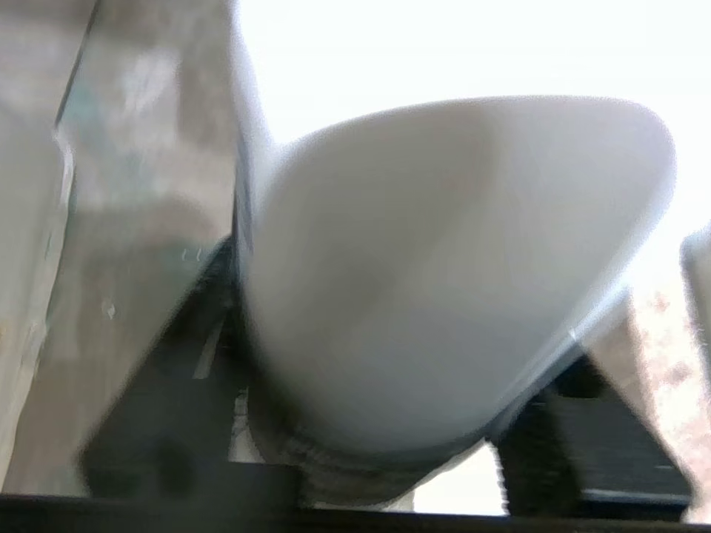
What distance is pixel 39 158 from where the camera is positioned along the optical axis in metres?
0.25

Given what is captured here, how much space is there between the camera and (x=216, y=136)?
288mm

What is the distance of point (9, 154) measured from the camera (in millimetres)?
249

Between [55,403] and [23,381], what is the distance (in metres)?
0.02

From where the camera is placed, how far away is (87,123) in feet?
0.88

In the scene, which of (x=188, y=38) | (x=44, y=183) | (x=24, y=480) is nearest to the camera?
(x=24, y=480)

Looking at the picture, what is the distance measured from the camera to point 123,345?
0.23 m

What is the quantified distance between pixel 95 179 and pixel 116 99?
0.194ft

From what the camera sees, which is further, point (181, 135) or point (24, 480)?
point (181, 135)

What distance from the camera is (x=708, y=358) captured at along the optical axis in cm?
27.1

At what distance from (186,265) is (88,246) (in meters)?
0.05

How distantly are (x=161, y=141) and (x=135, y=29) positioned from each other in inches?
3.67

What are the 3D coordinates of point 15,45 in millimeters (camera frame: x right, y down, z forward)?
(-211, -138, 276)

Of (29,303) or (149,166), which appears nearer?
(29,303)

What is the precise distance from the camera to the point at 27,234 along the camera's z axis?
0.769 ft

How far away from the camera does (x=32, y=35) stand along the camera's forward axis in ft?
0.93

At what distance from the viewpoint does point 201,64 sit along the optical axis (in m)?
0.31

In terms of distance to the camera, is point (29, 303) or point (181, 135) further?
point (181, 135)

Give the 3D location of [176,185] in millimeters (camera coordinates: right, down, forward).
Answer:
(-105, -47, 269)

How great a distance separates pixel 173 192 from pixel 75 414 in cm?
12.9

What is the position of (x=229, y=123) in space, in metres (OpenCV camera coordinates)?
(-0.080, -0.090, 0.294)

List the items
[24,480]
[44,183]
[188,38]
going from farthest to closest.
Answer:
[188,38] → [44,183] → [24,480]

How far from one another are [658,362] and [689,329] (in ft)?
0.11
